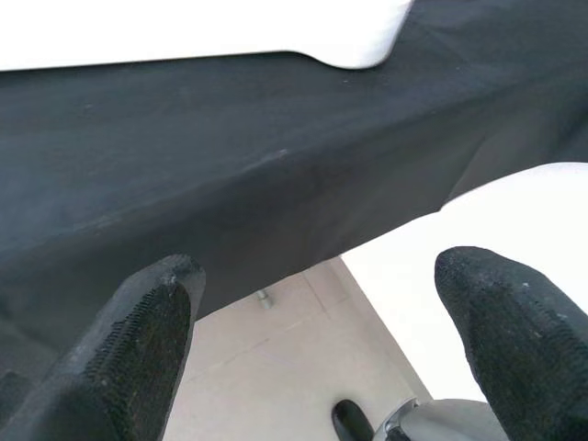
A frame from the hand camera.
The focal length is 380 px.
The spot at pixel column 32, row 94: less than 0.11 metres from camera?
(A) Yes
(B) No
(B) No
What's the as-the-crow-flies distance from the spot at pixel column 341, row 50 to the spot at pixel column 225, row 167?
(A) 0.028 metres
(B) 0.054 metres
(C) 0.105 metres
(C) 0.105 metres
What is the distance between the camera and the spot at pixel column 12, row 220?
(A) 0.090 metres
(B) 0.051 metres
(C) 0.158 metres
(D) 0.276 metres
(C) 0.158 metres
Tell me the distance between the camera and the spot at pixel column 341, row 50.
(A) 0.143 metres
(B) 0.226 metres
(B) 0.226 metres
